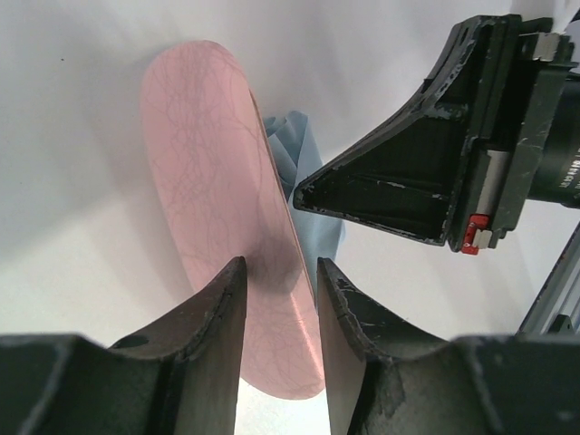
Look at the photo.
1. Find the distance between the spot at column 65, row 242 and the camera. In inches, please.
6.8
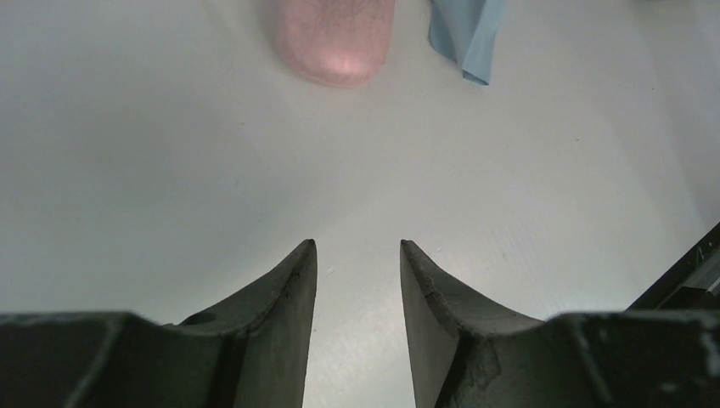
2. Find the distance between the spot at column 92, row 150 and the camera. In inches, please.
7.1
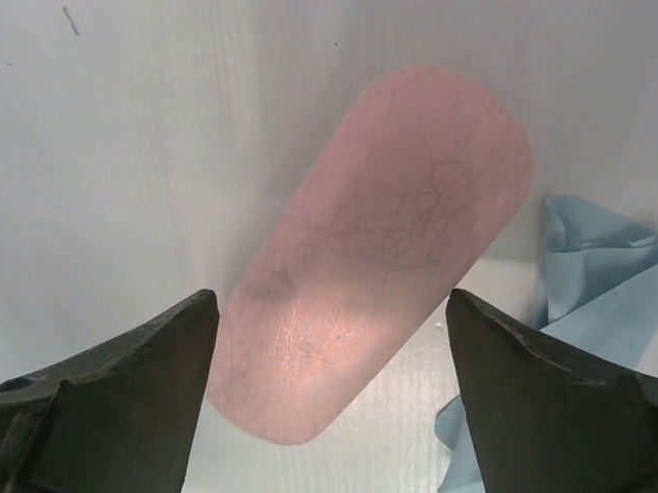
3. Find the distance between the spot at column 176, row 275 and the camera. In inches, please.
8.3
